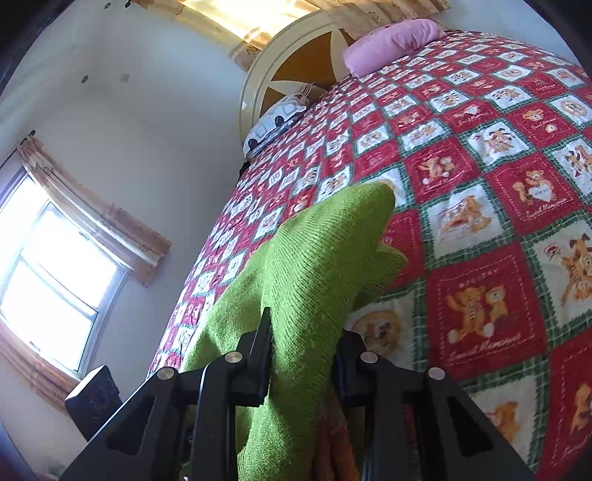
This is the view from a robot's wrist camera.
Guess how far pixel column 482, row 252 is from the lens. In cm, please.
14.3 centimetres from the camera.
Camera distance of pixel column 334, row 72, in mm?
Approximately 1118 millimetres.
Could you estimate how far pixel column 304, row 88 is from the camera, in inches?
Pixel column 304, row 88 sits about 45.3 inches away.
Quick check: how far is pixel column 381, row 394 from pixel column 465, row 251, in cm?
Looks like 16.1 centimetres.
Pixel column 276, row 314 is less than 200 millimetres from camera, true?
yes
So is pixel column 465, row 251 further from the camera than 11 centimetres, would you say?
yes
